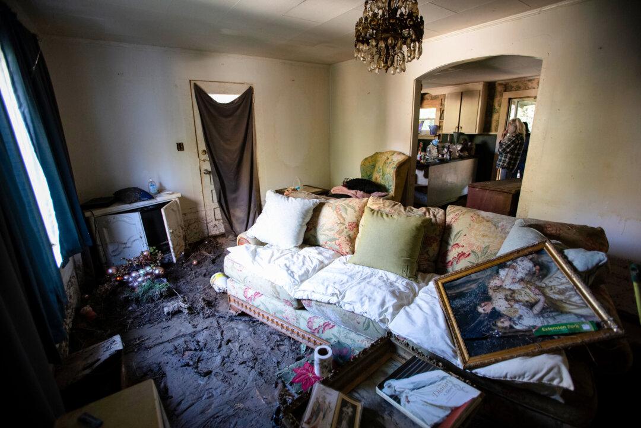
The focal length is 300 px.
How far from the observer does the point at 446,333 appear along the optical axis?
55.1 inches

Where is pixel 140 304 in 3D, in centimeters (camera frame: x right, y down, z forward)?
(-159, 80, 264)

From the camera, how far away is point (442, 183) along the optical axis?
482 centimetres

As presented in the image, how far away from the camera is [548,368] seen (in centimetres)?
111

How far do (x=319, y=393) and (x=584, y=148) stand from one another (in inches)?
114

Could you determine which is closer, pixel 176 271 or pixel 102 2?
pixel 102 2

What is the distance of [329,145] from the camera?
17.0ft

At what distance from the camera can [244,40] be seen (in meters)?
3.31

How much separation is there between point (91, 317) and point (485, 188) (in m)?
3.90

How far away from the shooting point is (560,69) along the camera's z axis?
2.54 metres

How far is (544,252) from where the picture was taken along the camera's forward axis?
142cm

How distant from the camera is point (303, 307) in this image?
2.01m

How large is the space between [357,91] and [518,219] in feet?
11.0

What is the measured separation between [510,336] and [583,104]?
2316 millimetres

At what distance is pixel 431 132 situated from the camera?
21.1 feet

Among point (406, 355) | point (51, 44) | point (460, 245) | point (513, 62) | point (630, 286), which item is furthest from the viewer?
point (513, 62)

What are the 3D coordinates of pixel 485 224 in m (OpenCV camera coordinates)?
(1.04, 0.07, 1.87)

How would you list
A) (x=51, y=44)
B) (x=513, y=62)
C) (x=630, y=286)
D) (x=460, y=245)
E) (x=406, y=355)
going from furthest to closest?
(x=513, y=62) > (x=51, y=44) > (x=630, y=286) > (x=460, y=245) > (x=406, y=355)

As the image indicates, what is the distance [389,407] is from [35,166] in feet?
9.76

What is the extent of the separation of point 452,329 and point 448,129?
6.24m

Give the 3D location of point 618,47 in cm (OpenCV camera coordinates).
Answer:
(225, -126, 225)

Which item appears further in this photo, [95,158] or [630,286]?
[95,158]

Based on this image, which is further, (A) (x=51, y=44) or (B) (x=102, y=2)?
(A) (x=51, y=44)
